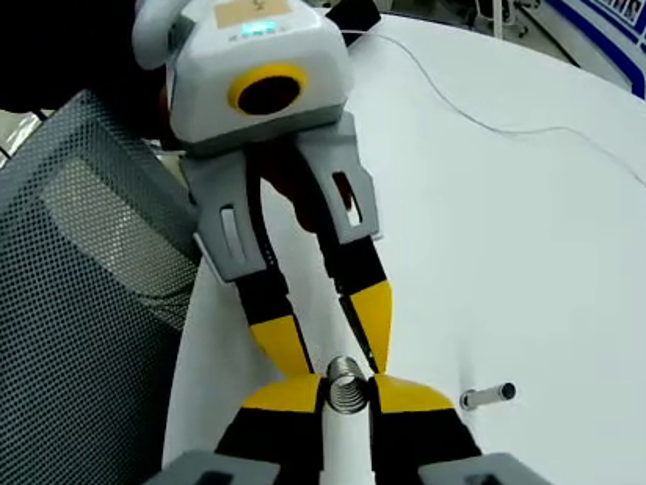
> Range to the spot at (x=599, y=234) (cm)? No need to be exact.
30
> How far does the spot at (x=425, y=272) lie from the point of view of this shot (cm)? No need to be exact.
27
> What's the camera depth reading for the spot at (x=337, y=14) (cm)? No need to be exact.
41
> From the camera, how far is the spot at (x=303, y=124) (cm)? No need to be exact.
14
